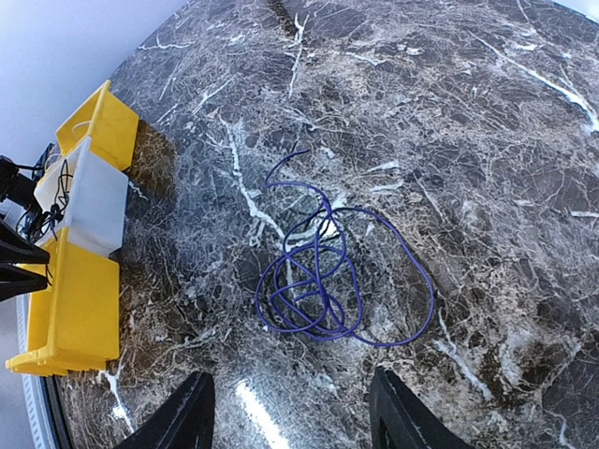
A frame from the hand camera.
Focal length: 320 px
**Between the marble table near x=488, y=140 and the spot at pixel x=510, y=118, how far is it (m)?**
0.029 m

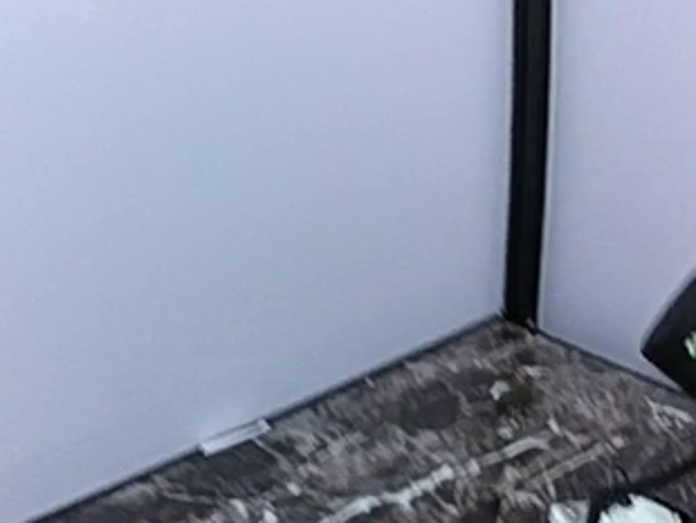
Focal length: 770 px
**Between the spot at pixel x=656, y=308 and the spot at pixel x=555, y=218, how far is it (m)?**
0.150 m

